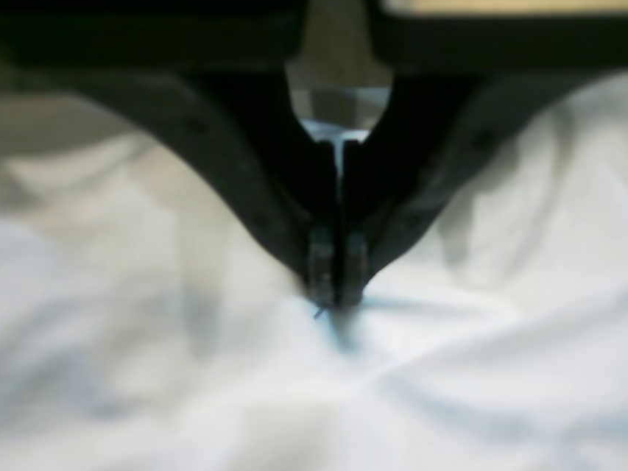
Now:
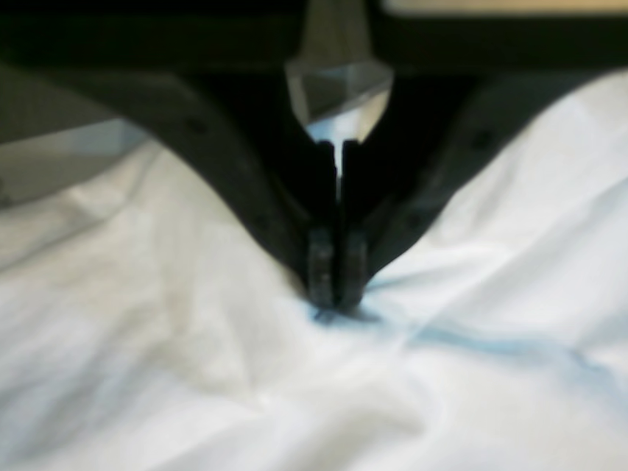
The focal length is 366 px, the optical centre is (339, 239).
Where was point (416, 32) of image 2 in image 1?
on the gripper
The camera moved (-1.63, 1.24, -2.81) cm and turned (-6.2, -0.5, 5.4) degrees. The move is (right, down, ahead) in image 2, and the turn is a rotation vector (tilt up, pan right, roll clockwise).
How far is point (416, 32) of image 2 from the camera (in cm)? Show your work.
In image 1: it moves with the camera, so can't triangulate
Depth by eye ~ 3.8 cm
